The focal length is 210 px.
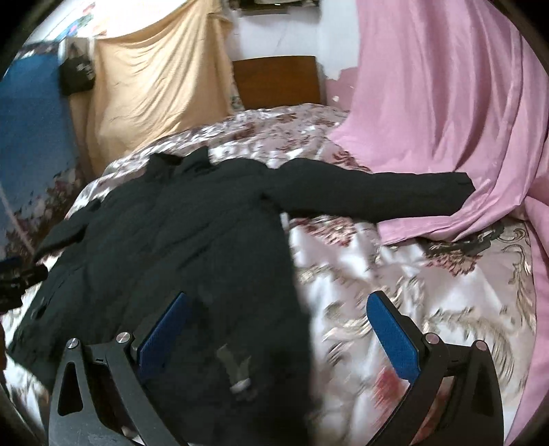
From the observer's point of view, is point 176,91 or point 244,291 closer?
point 244,291

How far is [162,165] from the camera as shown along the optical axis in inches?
22.07

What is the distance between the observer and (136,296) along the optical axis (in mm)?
234

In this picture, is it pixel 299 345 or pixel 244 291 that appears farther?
pixel 244 291

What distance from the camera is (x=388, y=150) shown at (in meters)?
0.56

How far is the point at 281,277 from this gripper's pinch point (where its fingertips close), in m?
0.11

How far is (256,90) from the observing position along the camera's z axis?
4.820 ft

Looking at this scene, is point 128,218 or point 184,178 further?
point 184,178

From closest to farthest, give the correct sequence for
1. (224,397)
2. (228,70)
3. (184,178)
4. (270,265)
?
1. (224,397)
2. (270,265)
3. (184,178)
4. (228,70)

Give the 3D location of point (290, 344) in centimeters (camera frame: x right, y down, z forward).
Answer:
(1.3, 9.8, 16.5)

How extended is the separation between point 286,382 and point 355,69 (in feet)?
4.97

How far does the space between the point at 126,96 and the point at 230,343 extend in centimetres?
173.7

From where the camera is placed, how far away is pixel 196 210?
0.42m

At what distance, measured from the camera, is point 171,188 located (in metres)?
0.52

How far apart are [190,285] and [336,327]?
173mm

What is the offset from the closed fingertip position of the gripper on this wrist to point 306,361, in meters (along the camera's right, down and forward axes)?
(0.026, 0.075, 0.027)

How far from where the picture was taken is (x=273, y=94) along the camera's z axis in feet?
4.95

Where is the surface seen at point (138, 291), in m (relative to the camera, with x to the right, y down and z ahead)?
(-0.191, 0.083, 0.243)

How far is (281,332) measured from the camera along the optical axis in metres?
0.17

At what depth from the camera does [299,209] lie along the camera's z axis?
1.238 feet

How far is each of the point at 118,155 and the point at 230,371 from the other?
1.53 meters

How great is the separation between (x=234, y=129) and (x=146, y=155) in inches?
21.83

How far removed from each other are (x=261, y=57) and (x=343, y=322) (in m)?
1.92

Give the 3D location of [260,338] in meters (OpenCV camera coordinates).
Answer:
(-0.013, 0.096, 0.174)

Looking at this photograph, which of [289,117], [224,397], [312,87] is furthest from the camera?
[312,87]

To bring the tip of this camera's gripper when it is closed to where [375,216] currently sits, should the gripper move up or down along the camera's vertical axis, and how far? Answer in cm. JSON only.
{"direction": "up", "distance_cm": 6.5}

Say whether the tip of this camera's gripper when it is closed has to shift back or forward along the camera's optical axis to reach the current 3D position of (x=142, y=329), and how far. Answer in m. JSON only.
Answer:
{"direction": "back", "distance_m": 0.059}
